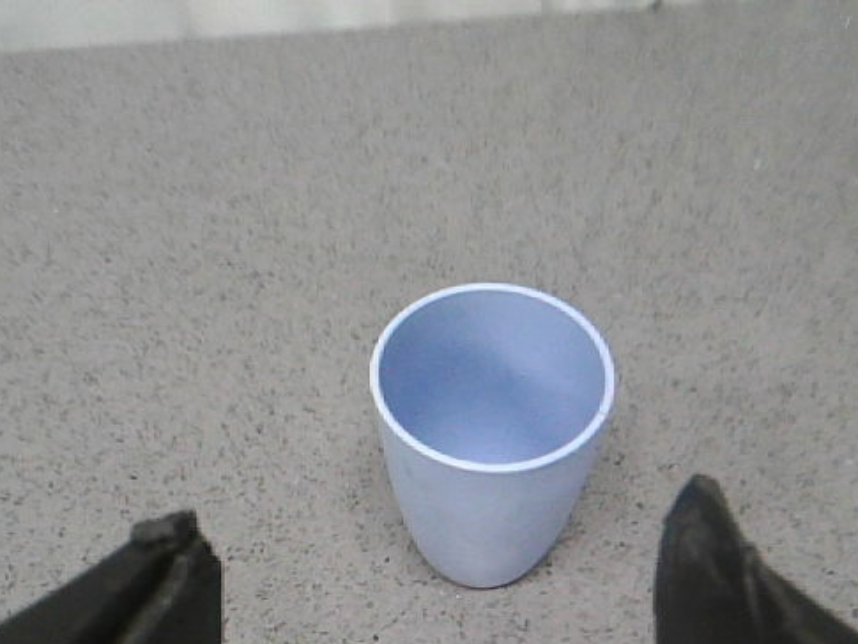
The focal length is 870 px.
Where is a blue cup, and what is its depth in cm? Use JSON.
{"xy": [489, 372], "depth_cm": 33.6}
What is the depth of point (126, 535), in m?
0.36
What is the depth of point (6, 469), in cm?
37.9
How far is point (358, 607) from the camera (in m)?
0.34
